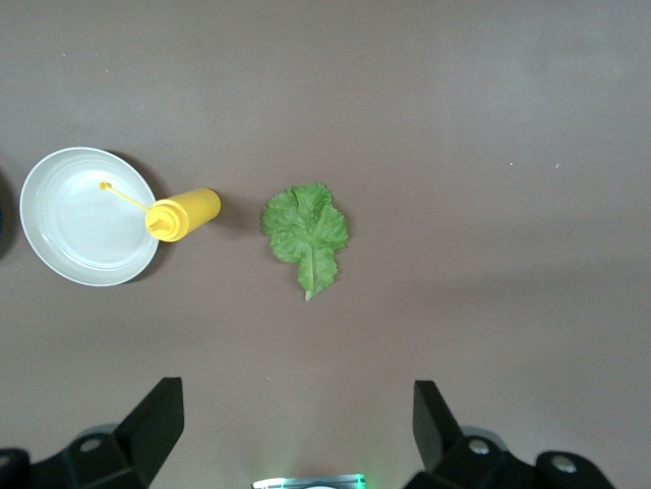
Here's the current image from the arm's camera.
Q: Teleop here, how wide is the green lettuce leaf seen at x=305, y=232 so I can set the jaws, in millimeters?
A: 112mm
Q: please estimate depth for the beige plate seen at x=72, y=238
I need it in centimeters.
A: It's about 57.7cm away.
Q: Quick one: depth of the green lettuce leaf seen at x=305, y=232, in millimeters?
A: 561mm.
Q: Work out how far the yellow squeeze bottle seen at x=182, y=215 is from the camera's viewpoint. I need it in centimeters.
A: 42.9cm or so.
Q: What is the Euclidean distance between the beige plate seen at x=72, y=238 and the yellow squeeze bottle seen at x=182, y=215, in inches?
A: 10.4in
